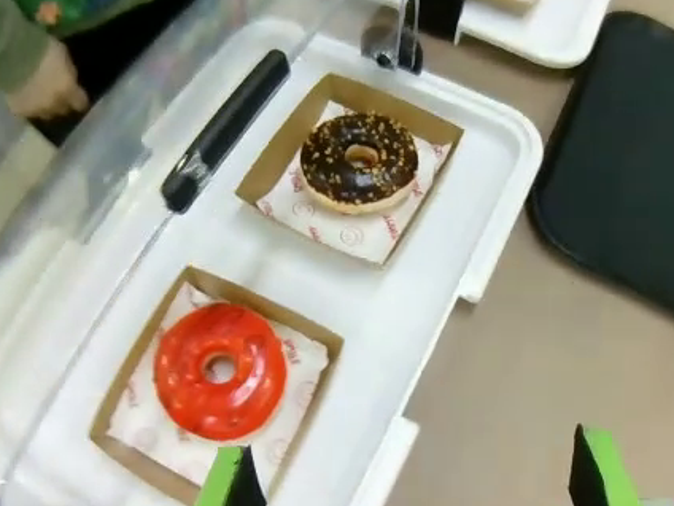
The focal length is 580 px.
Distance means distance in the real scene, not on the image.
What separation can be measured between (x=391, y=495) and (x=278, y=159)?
27.1 cm

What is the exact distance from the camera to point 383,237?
1.458 ft

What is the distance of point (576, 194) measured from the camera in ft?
1.525

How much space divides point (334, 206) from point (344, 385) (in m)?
0.135

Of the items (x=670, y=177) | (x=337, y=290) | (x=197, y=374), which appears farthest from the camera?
(x=670, y=177)

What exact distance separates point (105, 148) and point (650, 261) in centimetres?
41.8

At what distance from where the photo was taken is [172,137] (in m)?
0.257

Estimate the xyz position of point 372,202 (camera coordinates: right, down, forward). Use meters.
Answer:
(0.026, -0.037, 0.428)

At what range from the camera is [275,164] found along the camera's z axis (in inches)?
18.12

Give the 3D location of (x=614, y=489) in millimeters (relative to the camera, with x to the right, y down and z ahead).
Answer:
(59, 51, 107)

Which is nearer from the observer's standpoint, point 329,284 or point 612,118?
point 329,284

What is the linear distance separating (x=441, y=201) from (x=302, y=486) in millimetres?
245

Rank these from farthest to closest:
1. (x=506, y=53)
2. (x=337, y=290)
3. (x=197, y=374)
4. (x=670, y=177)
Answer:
(x=506, y=53)
(x=670, y=177)
(x=337, y=290)
(x=197, y=374)

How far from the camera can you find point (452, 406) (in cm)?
39.2

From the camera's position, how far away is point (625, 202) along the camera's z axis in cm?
46.1

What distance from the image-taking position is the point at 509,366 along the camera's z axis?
0.403 meters

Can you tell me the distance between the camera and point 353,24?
1.810ft

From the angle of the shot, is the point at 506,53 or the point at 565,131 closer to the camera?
the point at 565,131

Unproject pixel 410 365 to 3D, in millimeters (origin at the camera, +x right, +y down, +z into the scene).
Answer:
(52, 79, 401)

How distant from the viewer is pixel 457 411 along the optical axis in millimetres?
391

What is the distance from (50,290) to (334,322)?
0.226 m

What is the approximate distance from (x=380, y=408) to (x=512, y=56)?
0.368 meters

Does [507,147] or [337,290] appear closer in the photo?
[337,290]
